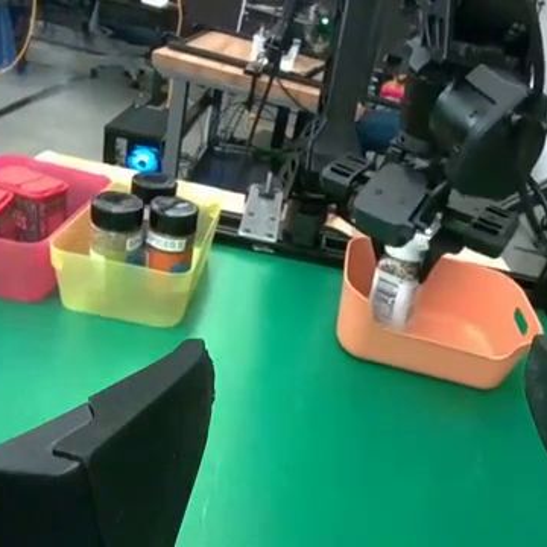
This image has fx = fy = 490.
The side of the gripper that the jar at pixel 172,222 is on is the left.
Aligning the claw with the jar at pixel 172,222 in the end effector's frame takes 0.148 m left and 0.049 m down.
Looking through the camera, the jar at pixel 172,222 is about 0.445 m away.
